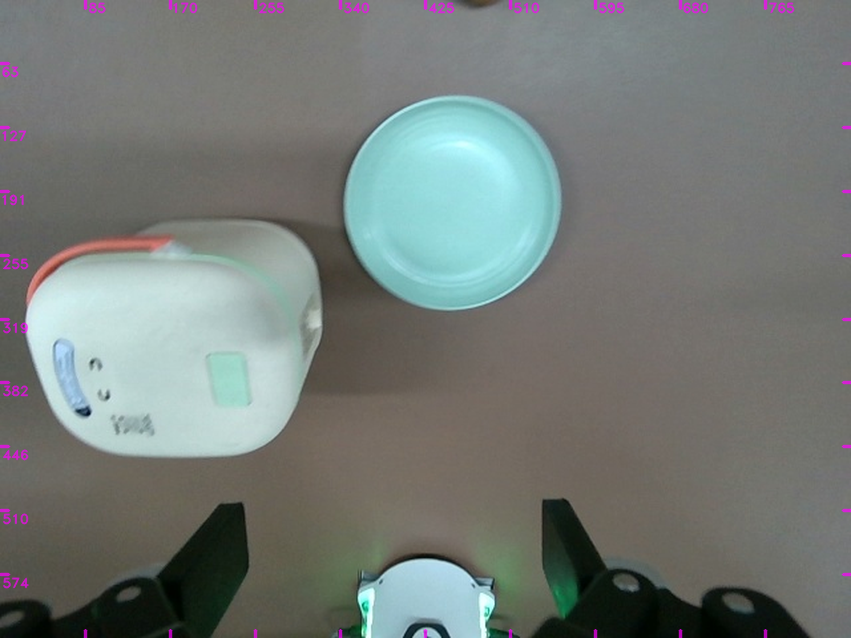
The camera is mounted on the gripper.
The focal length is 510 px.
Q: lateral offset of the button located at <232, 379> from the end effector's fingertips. left by 5.3 inches
